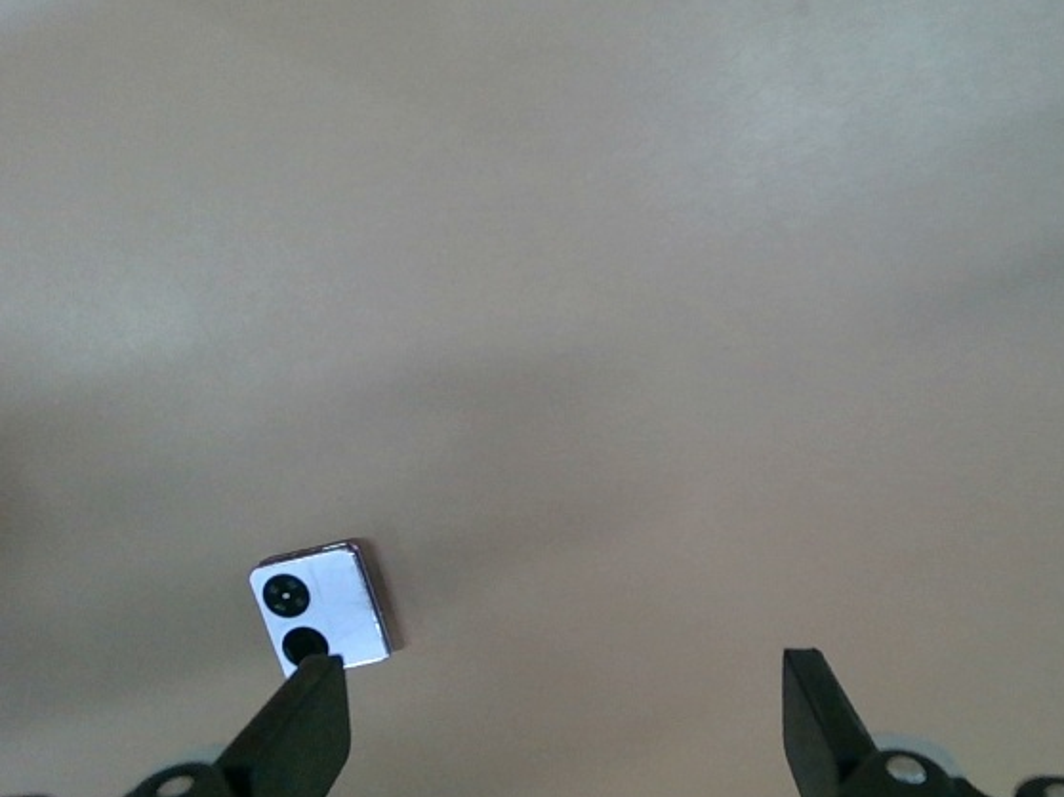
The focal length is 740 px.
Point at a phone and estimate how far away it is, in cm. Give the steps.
Pixel: (321, 607)
Edges: (266, 629), (375, 593)
Span in pixels = √((375 - 266)² + (629 - 593)²) = 115 px
True span ≈ 7.7 cm
Depth = focal length · true span / span in pixels = 740 · 7.7 / 115 = 49.5 cm
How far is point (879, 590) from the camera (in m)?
0.504
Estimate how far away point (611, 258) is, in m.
0.461
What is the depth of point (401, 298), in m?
0.466
